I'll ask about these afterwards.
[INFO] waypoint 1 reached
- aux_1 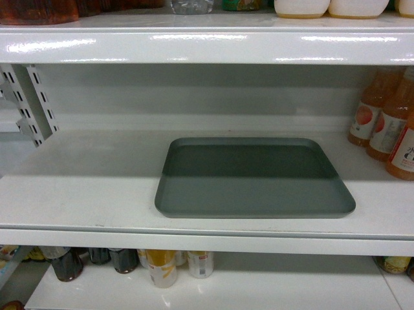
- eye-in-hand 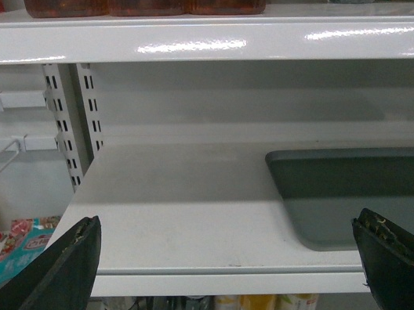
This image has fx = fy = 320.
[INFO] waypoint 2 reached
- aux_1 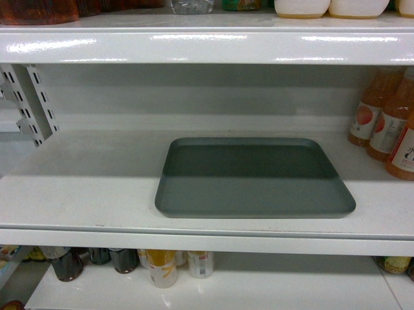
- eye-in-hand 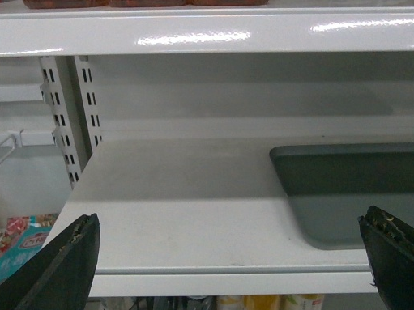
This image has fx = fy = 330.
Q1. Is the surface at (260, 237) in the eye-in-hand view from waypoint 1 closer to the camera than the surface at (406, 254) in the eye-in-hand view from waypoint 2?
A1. Nope

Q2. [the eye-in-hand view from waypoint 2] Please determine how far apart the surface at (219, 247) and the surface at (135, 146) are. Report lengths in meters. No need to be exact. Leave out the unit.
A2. 0.31

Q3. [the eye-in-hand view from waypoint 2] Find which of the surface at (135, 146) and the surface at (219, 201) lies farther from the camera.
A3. surface at (135, 146)

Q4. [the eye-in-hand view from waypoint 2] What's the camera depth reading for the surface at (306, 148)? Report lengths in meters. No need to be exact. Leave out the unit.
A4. 0.63

